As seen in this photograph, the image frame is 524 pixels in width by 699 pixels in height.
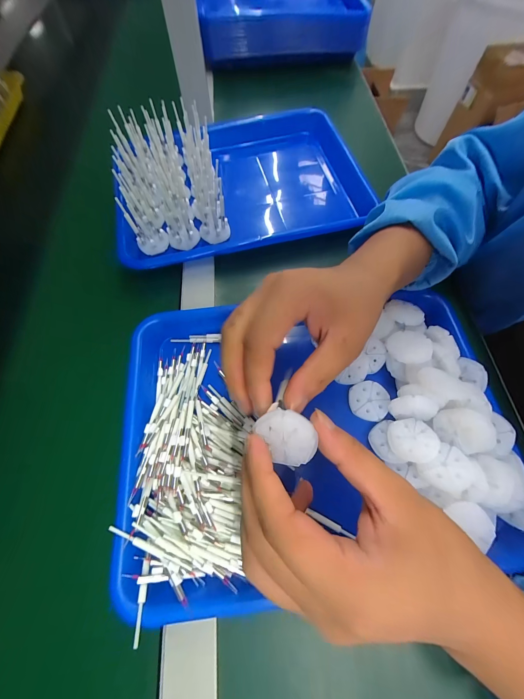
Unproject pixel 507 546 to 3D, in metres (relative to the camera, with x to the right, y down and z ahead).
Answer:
(0.187, 0.150, 0.205)

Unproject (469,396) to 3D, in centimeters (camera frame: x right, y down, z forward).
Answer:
(17.9, 4.0, 23.3)

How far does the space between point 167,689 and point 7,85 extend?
83.7 cm

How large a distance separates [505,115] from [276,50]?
1.257m

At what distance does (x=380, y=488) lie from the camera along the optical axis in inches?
5.59

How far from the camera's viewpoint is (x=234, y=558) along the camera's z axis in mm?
199

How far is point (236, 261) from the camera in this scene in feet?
1.144

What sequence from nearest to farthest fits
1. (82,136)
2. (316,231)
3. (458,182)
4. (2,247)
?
(458,182), (316,231), (82,136), (2,247)

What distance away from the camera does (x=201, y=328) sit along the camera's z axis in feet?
0.958

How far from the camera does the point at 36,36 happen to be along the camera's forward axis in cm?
133.7

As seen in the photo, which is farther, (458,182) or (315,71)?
(315,71)

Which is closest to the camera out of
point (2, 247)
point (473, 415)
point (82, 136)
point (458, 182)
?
point (473, 415)

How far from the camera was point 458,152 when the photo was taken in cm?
27.3

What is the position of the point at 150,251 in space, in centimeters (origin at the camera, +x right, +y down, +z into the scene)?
(-14.0, -12.3, 33.8)

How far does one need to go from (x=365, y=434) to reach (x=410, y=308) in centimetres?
13.7

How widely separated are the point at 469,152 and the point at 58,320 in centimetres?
84.7

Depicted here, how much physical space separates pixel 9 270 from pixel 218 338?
0.632 metres

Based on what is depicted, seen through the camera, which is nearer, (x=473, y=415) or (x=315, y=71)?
(x=473, y=415)

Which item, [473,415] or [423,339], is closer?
[473,415]

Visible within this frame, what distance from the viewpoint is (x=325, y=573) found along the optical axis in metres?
0.118

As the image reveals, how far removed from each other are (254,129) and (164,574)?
562 millimetres

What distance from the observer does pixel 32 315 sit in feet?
2.154

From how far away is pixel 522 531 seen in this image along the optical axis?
20.8 cm
